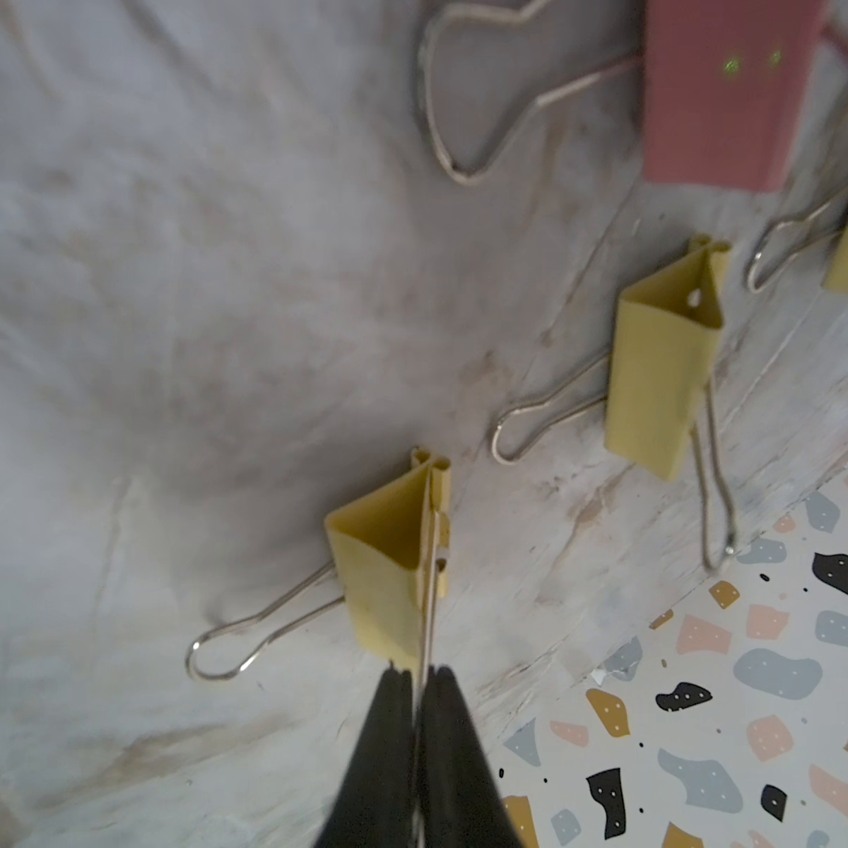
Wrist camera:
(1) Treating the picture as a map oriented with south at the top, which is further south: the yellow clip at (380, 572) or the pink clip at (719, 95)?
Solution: the pink clip
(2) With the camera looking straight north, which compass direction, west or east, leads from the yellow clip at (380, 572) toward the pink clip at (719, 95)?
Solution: east
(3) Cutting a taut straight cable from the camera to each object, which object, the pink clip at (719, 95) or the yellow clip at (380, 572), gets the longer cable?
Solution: the yellow clip
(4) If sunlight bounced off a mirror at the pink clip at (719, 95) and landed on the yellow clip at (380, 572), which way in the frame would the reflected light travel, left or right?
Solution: left
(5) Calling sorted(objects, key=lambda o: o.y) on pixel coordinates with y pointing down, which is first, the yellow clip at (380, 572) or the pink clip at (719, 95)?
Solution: the pink clip
